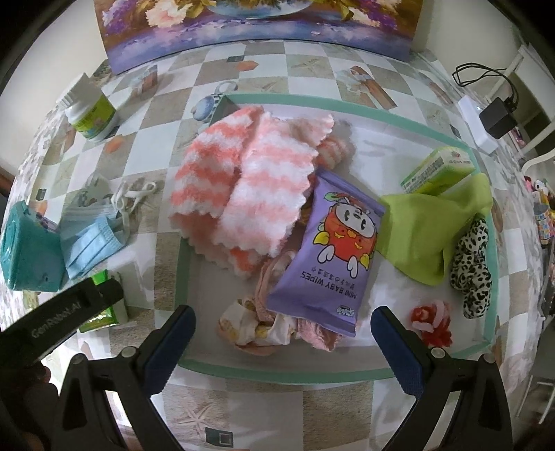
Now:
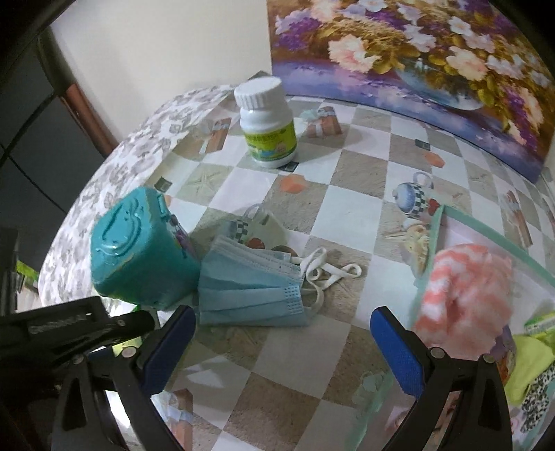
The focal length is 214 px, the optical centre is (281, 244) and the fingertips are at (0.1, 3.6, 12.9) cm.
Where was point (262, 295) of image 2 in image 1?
[88, 235]
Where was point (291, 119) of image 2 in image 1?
[100, 96]
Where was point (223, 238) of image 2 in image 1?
[71, 208]
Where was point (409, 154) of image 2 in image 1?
[218, 72]
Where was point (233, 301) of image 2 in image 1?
[76, 251]
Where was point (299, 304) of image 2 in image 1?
[109, 231]
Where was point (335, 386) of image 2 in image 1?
[159, 292]
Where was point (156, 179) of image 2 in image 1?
[36, 192]
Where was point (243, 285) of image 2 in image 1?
[78, 235]
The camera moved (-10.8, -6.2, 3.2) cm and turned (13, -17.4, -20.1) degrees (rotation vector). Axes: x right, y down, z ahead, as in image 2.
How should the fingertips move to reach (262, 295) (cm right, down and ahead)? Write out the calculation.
In image 1: (88, 235)
Lens distortion: too large to triangulate
Depth by eye ~ 15.6 cm
Right of the camera = (x - centre x) * depth / focal length = (262 - 281) * 15.6 / 214 = -1.4 cm
Down from the camera = (y - centre y) * depth / focal length = (295 - 244) * 15.6 / 214 = 3.7 cm
From the fingertips = (right, down, depth) - fingertips = (-1.4, 3.7, 15.6) - (0.1, 3.6, 12.9) = (-1.5, 0.1, 2.7) cm
Would closing now pinch that exact spot? no
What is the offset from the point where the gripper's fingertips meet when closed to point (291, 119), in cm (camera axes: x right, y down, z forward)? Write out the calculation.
In image 1: (100, 96)
Lens distortion: too large to triangulate
Depth by eye ~ 19.9 cm
Right of the camera ~ 1.1 cm
Down from the camera ~ -13.3 cm
From the fingertips = (right, down, depth) - fingertips = (1.1, -13.3, 19.9) - (0.1, 3.6, 12.9) = (1.0, -16.9, 7.0) cm
Would closing now pinch that exact spot? no
